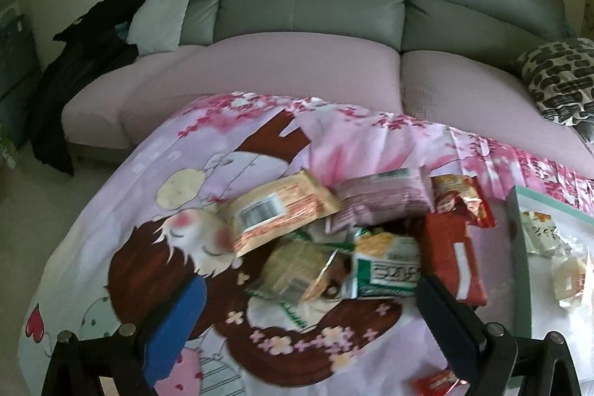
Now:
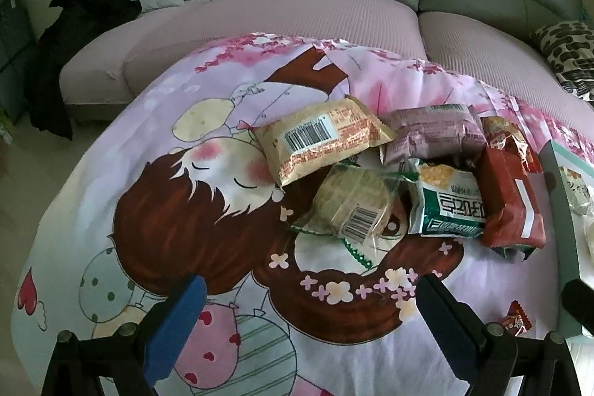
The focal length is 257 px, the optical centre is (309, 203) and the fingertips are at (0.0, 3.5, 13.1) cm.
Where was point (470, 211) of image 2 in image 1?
[404, 277]
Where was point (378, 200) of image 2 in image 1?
[313, 272]
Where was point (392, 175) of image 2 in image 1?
[331, 246]
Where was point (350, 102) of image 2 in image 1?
[300, 177]
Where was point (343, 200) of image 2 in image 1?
[283, 271]
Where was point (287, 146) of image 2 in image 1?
[240, 223]
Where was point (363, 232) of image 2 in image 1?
[297, 299]
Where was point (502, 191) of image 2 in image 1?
[435, 258]
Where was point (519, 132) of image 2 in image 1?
[472, 187]
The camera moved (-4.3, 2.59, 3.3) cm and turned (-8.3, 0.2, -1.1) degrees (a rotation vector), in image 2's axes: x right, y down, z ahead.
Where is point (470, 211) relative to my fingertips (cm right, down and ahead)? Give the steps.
Same point in image 1: (404, 277)
Lens distortion: too large to triangulate
Depth ~ 15.8 cm
Right of the camera ~ 11.5 cm
Down from the camera ~ 0.6 cm
Offset = (right, down, depth) - fingertips = (11.5, 0.6, 15.8) - (0.0, 3.5, 13.1) = (11.5, -2.9, 2.7) cm
Between the fingers? no
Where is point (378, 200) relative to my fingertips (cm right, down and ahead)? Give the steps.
Same point in image 1: (313, 272)
Lens distortion: small
Corrected for the turn = (313, 272) rotated by (8.3, -0.2, 1.1) degrees = (311, 233)
Disparity in x = 311 - 378 = -67 px
Pixels from centre = 311 - 309 = 2 px
Depth = (focal length * move right - pixels from centre * move ahead) / disparity = (257 * (-4.3) - 2 * 3.3) / (-67) = (-1105.1 - 6.6) / (-67) = -1111.7 / (-67) = 16.6 cm
Right of the camera = (x - centre x) * depth / focal length = (378 - 309) * 16.6 / 257 = 4.5 cm
Down from the camera = (y - centre y) * depth / focal length = (200 - 203) * 16.6 / 257 = -0.2 cm
Offset = (right, down, depth) - fingertips = (4.5, -0.2, 16.6) - (0.0, 3.5, 13.1) = (4.5, -3.7, 3.5) cm
Between the fingers? no
